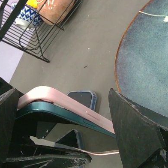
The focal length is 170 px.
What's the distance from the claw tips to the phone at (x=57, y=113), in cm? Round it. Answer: Approximately 2cm.
